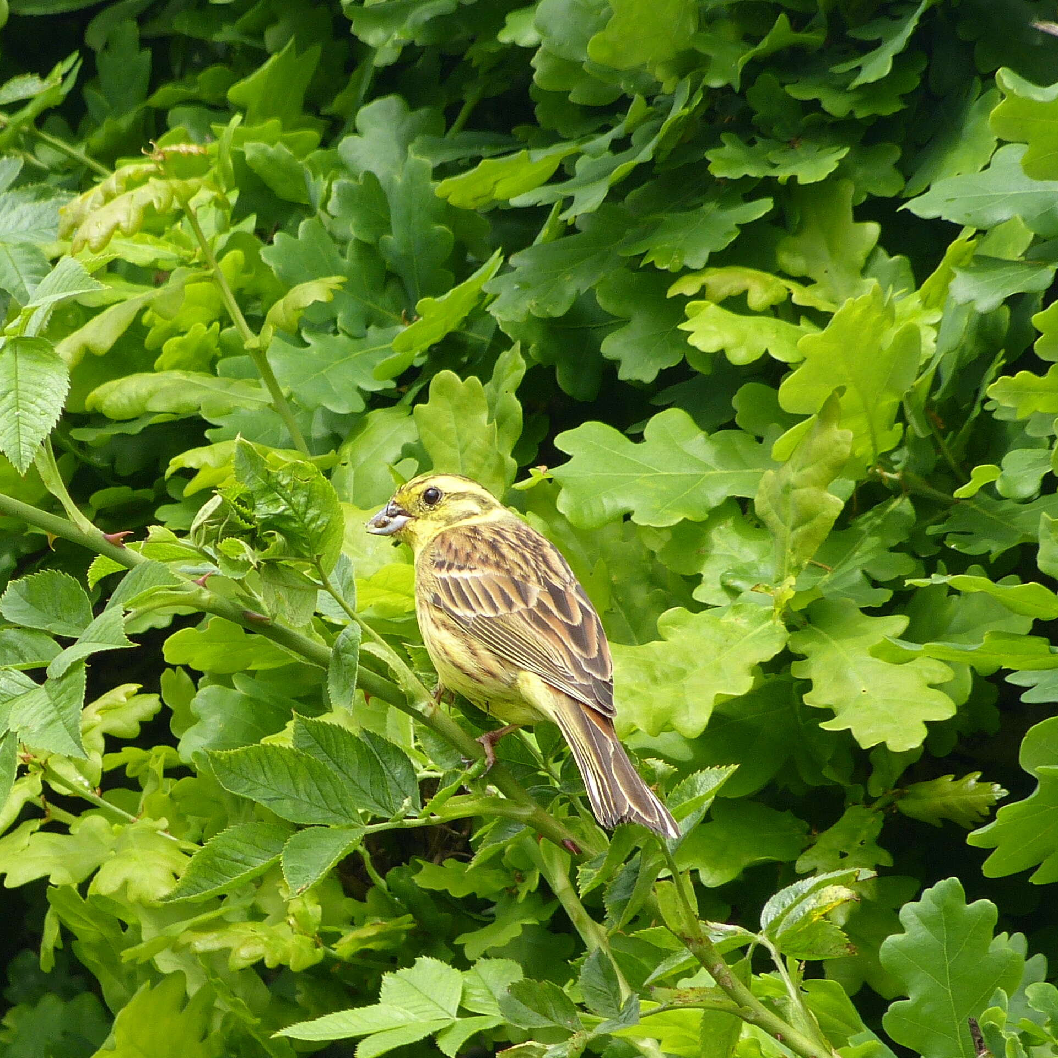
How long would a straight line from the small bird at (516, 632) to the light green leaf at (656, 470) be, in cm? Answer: It comes to 11.3 cm.
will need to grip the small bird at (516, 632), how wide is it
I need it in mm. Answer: 59 mm, roughly.
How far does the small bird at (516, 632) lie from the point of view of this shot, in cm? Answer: Estimated at 69.2 cm.
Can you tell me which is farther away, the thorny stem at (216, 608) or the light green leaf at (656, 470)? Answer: The light green leaf, I'd say.
